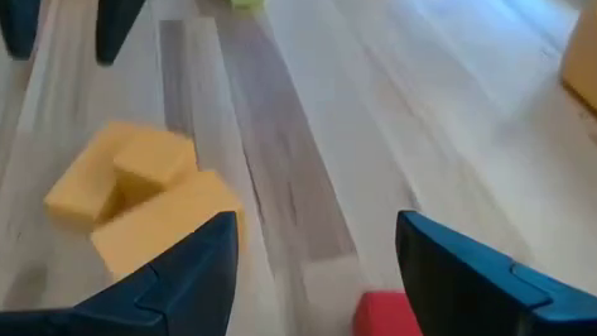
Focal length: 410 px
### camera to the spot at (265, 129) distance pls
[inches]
Maybe 10.1 in.

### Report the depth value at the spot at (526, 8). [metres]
0.382 m, roughly.

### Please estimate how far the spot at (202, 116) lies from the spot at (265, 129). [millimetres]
The distance is about 42 mm.

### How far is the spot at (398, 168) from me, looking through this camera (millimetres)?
About 243 mm from the camera.

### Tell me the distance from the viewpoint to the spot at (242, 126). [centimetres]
Maybe 25.6 cm.

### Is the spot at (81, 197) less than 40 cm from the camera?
yes

